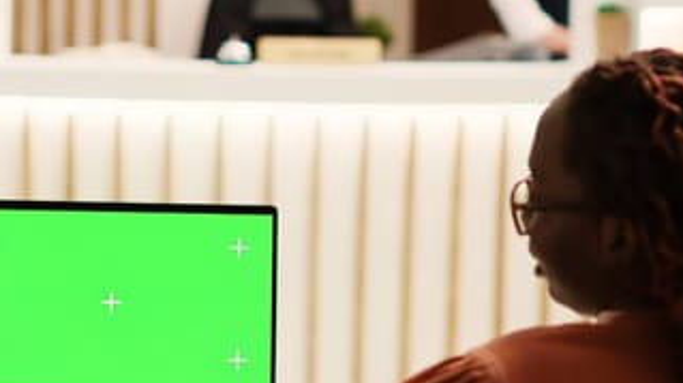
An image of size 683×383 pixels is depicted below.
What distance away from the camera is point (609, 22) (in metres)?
4.54

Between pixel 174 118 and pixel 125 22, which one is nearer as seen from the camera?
pixel 174 118

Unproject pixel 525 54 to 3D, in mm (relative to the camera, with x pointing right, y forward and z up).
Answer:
(441, 5116, 328)

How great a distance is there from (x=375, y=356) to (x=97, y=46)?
11.0 ft

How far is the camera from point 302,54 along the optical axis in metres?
4.39

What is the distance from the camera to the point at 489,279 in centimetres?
454

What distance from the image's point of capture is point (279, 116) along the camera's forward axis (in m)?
4.37

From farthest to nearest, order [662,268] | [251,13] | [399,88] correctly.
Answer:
[251,13], [399,88], [662,268]

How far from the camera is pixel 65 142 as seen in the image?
14.3ft

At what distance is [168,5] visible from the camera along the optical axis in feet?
25.0

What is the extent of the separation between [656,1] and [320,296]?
97 cm

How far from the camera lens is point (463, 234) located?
4.50 m

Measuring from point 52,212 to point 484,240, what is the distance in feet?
6.55

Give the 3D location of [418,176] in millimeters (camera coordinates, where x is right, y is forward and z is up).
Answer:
(161, 4459, 31)

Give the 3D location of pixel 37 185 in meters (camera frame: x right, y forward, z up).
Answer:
(-0.63, 4.39, 0.01)

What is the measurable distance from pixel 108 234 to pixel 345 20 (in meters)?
4.13

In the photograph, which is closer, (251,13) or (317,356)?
(317,356)

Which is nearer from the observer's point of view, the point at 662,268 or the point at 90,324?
the point at 662,268

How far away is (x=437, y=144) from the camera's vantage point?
4439 millimetres

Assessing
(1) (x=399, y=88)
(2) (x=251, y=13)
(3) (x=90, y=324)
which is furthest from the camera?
(2) (x=251, y=13)

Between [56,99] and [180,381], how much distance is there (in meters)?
1.83

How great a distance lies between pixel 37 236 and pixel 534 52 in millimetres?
2656

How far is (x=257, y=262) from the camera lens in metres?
2.68
